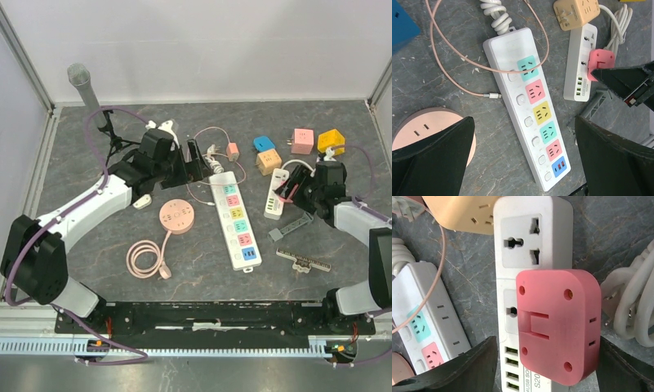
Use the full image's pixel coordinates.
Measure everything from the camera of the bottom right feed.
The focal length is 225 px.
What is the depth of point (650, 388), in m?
0.067
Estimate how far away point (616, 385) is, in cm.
10.0
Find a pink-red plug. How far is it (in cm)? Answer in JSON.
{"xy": [557, 326], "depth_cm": 11.6}
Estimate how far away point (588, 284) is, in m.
0.105
